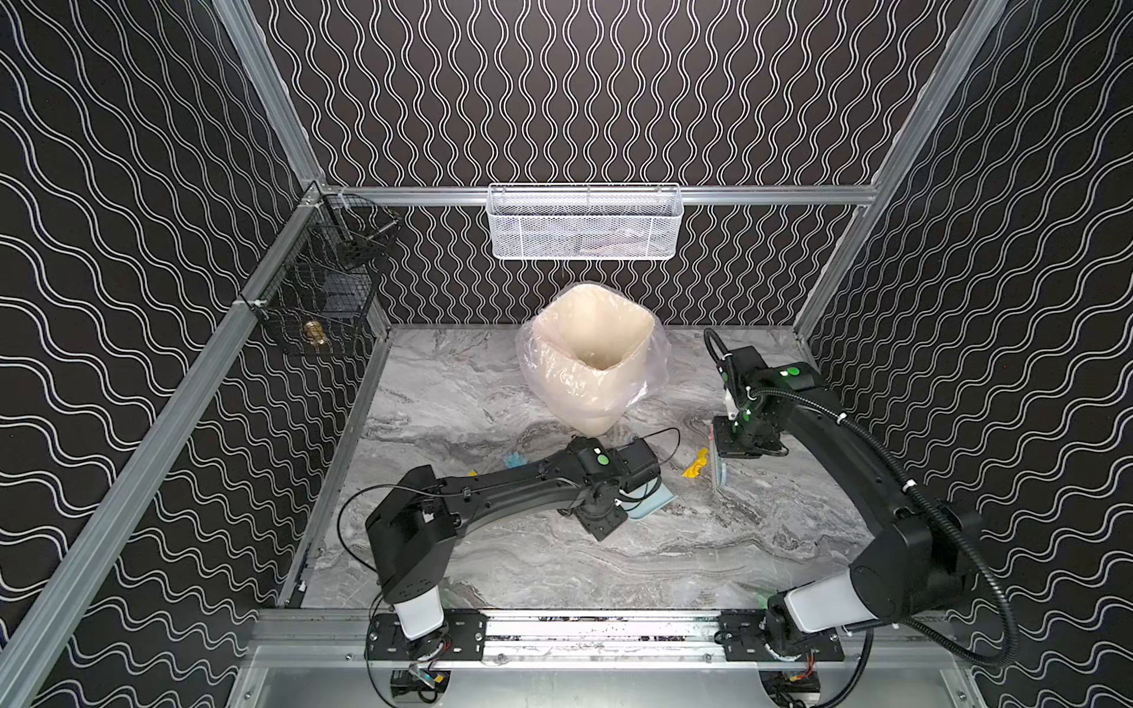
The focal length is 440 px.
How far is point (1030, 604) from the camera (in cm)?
61.9
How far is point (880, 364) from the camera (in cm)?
95.3
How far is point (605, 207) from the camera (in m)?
0.601
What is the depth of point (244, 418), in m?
0.739
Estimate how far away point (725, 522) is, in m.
0.886
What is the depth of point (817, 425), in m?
0.526
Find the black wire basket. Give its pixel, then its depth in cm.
(318, 289), 94.1 cm
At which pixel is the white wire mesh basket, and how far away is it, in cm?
(573, 222), 104.4 cm
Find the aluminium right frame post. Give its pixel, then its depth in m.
(968, 39), 0.722 m
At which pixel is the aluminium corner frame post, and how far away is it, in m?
(255, 49), 0.733 m
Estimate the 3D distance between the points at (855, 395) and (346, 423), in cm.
122.6
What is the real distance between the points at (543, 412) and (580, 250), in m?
0.383
